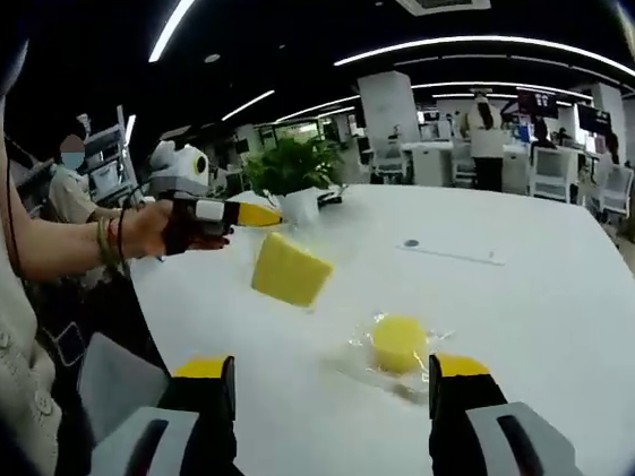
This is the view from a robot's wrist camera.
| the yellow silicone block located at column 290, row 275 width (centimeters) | 8.3 |
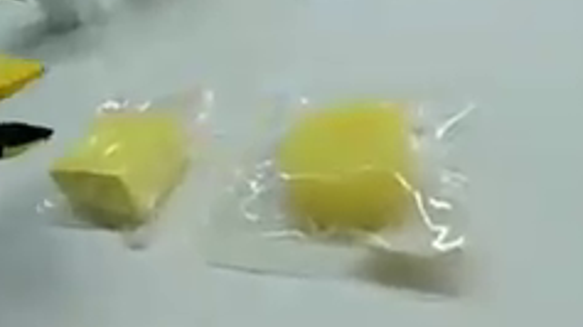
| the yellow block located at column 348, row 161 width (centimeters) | 7.5 |
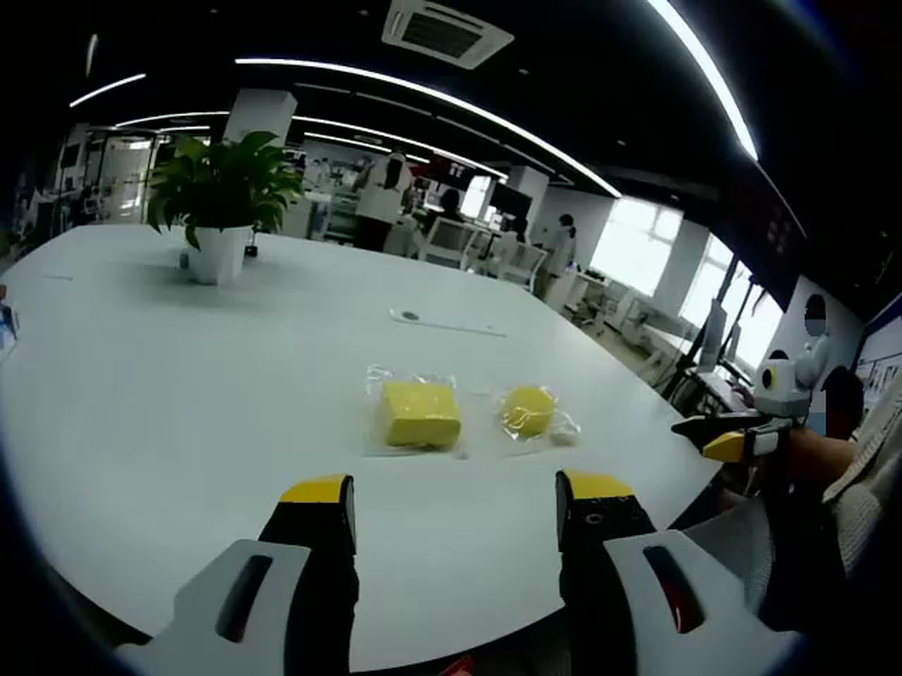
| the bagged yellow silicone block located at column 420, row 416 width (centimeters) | 9.0 |
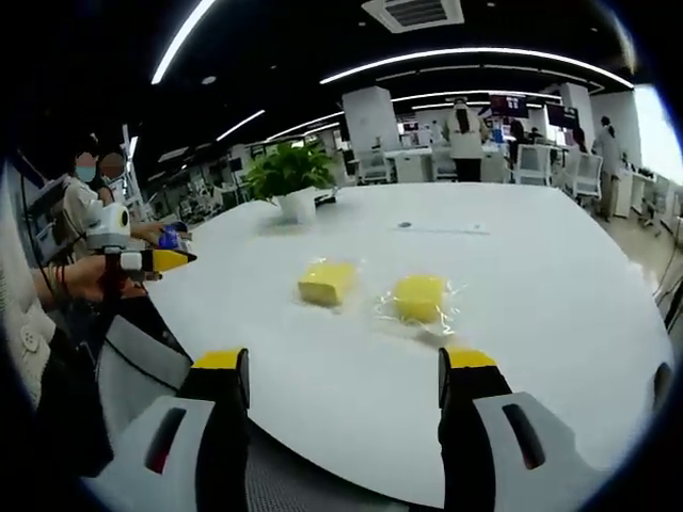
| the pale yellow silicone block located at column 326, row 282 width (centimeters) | 10.0 |
